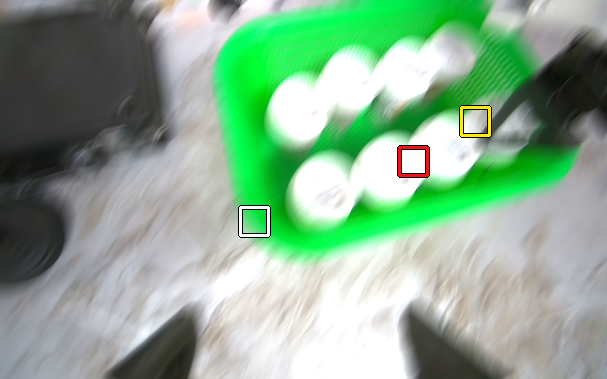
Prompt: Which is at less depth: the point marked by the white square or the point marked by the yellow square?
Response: the point marked by the white square

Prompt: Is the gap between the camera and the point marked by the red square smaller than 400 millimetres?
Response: yep

